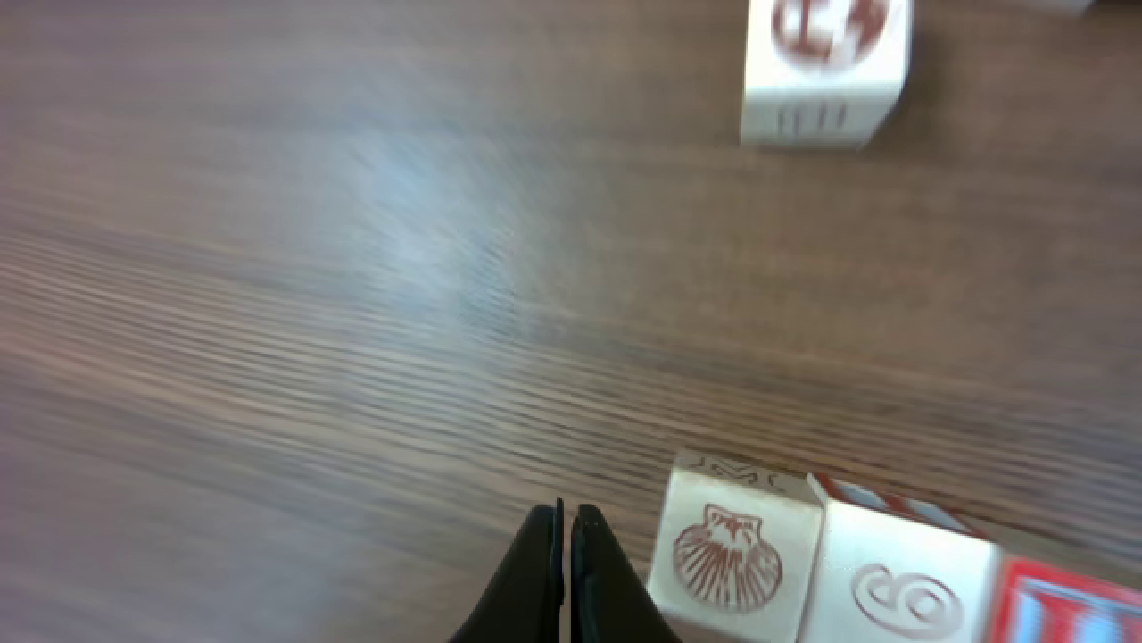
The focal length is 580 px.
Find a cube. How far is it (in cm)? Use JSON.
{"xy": [827, 45], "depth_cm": 11.6}
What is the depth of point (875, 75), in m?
0.113
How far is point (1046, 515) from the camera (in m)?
0.127
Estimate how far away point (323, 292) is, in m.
0.179
